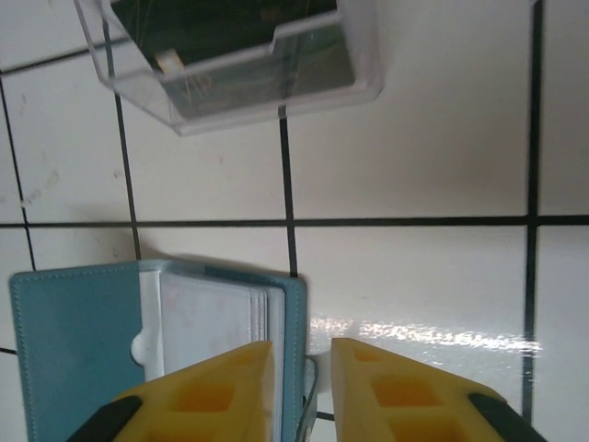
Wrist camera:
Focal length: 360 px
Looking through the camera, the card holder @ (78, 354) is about 7.5 inches away.
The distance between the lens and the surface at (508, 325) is 5.7 inches.
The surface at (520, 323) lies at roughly 5.7 inches from the camera.
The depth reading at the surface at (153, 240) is 8.2 inches.
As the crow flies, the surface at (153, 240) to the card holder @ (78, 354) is 2.8 inches.
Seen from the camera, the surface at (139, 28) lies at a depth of 5.5 inches.
